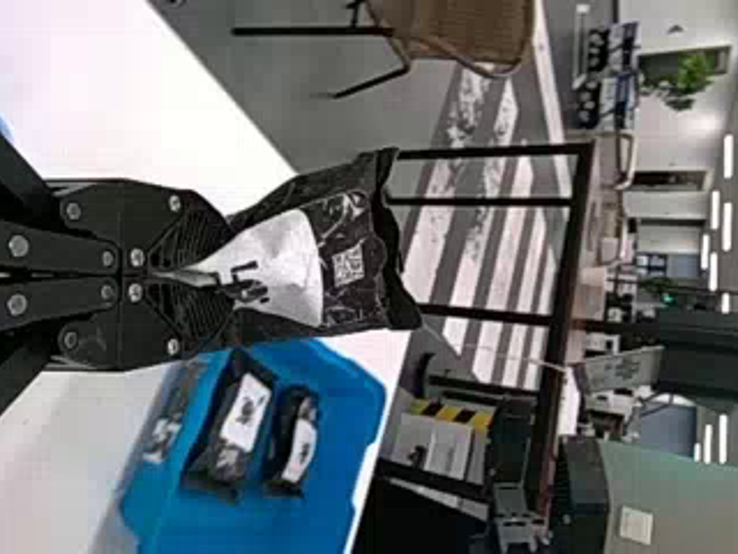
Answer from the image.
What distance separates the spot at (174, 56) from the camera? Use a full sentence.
The z-distance from the camera to the spot at (174, 56) is 0.45 metres.
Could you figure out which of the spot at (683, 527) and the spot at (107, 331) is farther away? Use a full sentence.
Comparing how far the spot at (683, 527) and the spot at (107, 331) are from the camera, the farther is the spot at (683, 527).
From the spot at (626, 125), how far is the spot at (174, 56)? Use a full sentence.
The spot at (626, 125) and the spot at (174, 56) are 8.56 metres apart.
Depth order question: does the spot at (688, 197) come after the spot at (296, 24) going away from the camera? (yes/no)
Yes
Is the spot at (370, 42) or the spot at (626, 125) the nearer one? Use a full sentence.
Of the spot at (370, 42) and the spot at (626, 125), the shallower in depth is the spot at (370, 42).
